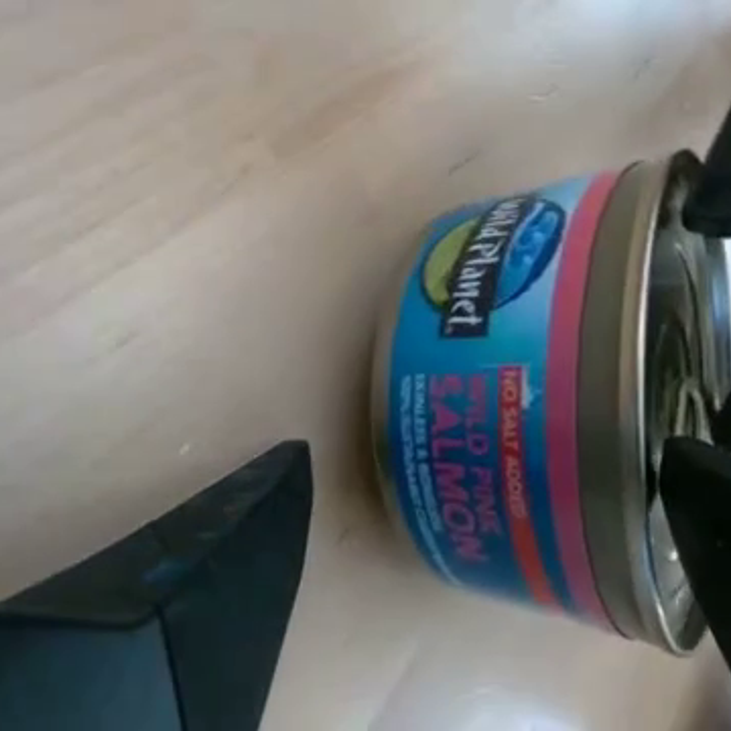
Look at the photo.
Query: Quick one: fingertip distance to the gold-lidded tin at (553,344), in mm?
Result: 25 mm
